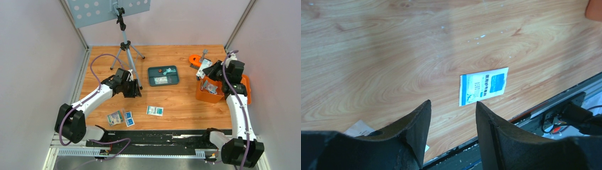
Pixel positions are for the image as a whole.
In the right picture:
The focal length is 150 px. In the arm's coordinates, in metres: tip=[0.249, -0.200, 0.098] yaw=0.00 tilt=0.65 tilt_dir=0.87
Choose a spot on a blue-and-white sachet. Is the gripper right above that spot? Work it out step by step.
Blue-and-white sachet: pixel (483, 86)
Spot straight below the gripper: (425, 75)
Gap right in the picture ~ 0.108 m
Gap up in the picture ~ -0.035 m
Picture right, in the arm's axes = (cos(yaw), sin(yaw)) = (cos(0.00), sin(0.00)) = (1.000, 0.000)
Picture up, in the arm's axes = (-sin(yaw), cos(yaw)) = (0.000, 1.000)
Move = gap right * picture right + gap up * picture up = 0.108 * (1.000, 0.000) + (-0.035) * (0.000, 1.000) = (0.108, -0.035) m
Target = tip + move = (0.249, -0.200) + (0.108, -0.035) = (0.357, -0.235) m
Distance to move = sqrt(0.108**2 + (-0.035)**2) = 0.114 m
Lined up (within 0.02 m)? 0.114 >= 0.02, so no
